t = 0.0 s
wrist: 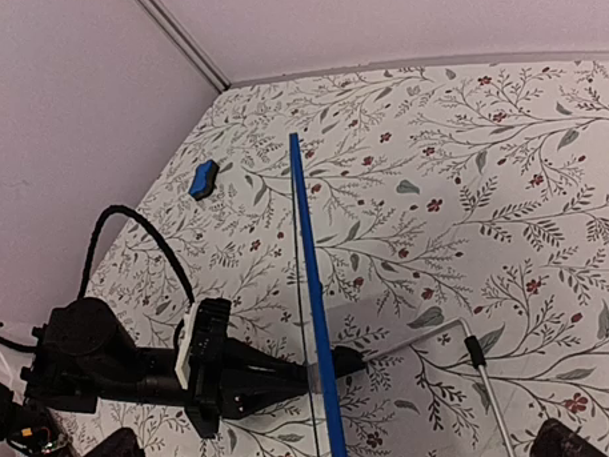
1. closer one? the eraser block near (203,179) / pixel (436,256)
pixel (436,256)
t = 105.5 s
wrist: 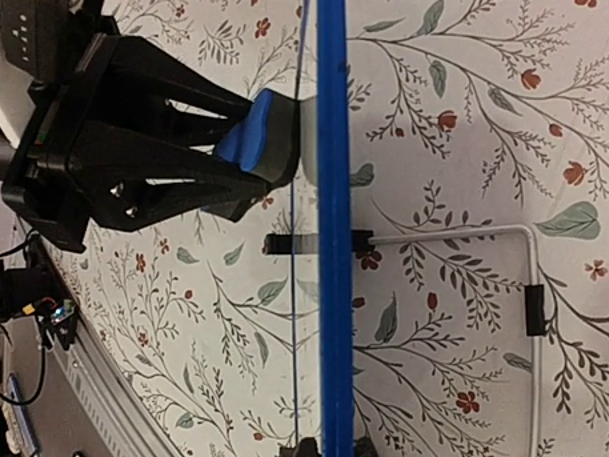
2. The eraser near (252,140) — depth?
17.5 centimetres
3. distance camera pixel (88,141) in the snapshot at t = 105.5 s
16.0 centimetres
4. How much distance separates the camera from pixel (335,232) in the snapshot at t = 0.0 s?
50.9 centimetres
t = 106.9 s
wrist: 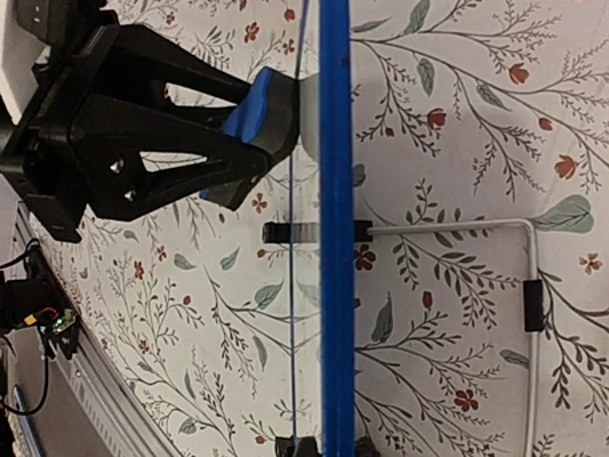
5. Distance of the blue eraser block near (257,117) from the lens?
17.4 centimetres
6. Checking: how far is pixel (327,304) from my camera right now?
7.5 centimetres
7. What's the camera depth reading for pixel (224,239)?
34.9 centimetres
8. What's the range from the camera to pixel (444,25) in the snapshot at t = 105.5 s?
24.1 centimetres
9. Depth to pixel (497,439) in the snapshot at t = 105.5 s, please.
21.9 centimetres
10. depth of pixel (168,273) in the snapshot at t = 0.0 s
65.6 centimetres
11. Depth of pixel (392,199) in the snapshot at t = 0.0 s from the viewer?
48.9 centimetres
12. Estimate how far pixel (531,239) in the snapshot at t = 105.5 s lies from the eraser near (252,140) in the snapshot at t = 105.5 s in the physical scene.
14.6 centimetres
